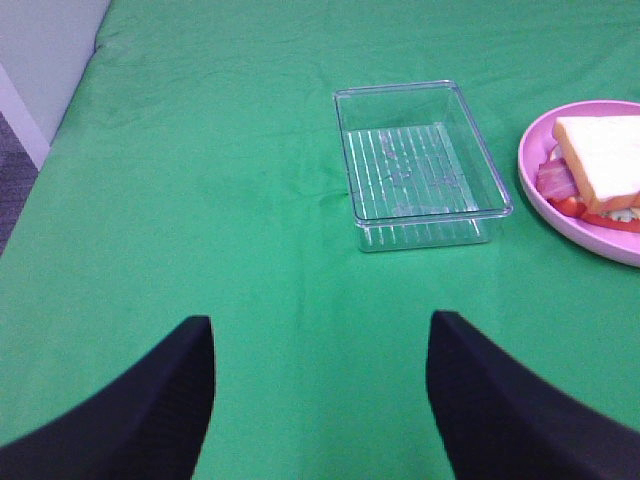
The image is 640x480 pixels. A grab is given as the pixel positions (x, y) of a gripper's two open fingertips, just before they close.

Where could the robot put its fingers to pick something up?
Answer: [[455, 195], [528, 216]]

